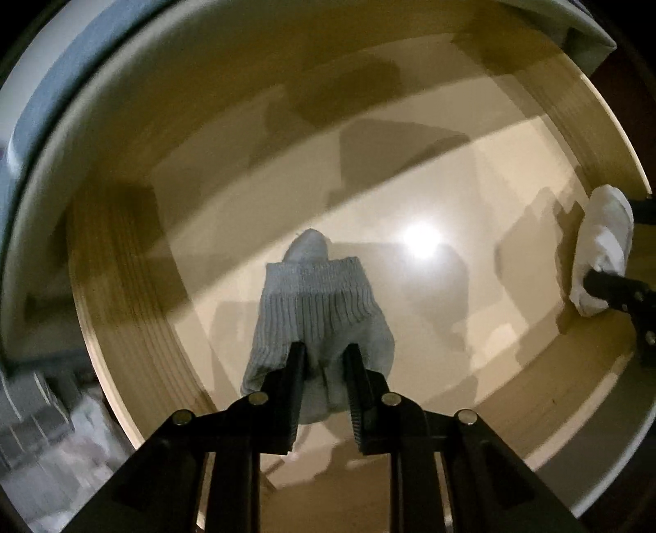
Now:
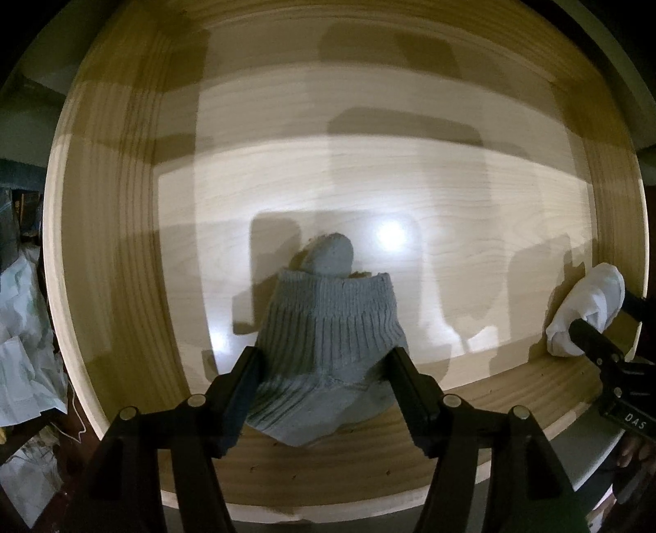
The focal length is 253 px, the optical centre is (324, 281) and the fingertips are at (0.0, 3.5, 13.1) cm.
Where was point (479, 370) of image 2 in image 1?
[509, 369]
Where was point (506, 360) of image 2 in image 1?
[534, 346]
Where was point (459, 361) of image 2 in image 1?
[484, 370]
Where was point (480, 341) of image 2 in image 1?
[497, 344]
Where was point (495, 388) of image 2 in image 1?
[527, 381]
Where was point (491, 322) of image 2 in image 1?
[501, 322]
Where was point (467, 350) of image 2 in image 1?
[486, 359]
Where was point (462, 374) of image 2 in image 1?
[493, 380]
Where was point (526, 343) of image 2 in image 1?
[548, 320]
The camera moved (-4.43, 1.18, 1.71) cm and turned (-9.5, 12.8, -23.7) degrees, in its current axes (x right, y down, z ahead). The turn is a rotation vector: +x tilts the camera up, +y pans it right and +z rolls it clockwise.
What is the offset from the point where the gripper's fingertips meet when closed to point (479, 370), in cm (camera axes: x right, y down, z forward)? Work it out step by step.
Match in image 1: (509, 369)
Lens distortion: noticeable, but triangulation still works here
Corrected for the turn = (509, 369) rotated by (9.5, -12.8, 23.7) degrees = (394, 364)
Disparity in x = 394 − 479 = -85 px
Pixels from centre = 394 − 324 = 70 px
Depth = (focal length × move right − pixels from centre × move ahead) / disparity = (253 × (-4.43) − 70 × 1.71) / (-85) = (-1120.79 − 119.7) / (-85) = -1240.49 / (-85) = 14.6 cm
Right of the camera ≈ 11.0 cm
Down from the camera ≈ 6.3 cm
From the fingertips = (right, down, depth) − fingertips = (11.0, 6.3, 14.6) − (0.0, 3.5, 13.1) = (11.0, 2.8, 1.5) cm
Would closing now pinch that exact spot? no
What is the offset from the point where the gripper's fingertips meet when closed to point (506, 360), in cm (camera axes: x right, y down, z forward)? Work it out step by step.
Match in image 1: (534, 346)
Lens distortion: noticeable, but triangulation still works here
Corrected for the turn = (534, 346) rotated by (9.5, -12.8, 23.7) degrees = (420, 353)
Disparity in x = 420 − 506 = -86 px
Pixels from centre = 420 − 324 = 96 px
Depth = (focal length × move right − pixels from centre × move ahead) / disparity = (253 × (-4.43) − 96 × 1.71) / (-86) = (-1120.79 − 164.16) / (-86) = -1284.95 / (-86) = 14.9 cm
Right of the camera ≈ 14.0 cm
Down from the camera ≈ 6.0 cm
From the fingertips = (right, down, depth) − fingertips = (14.0, 6.0, 14.9) − (0.0, 3.5, 13.1) = (14.0, 2.5, 1.8) cm
Would closing now pinch that exact spot? no
